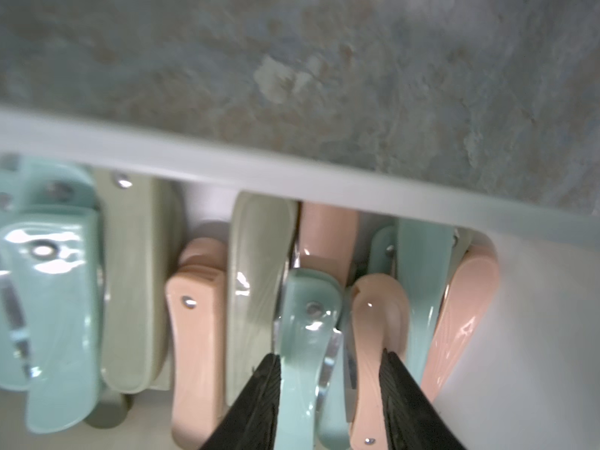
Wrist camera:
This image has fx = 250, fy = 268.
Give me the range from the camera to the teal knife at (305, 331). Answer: 91mm
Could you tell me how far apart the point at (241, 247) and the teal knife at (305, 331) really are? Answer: 36mm
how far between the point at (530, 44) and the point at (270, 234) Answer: 122mm
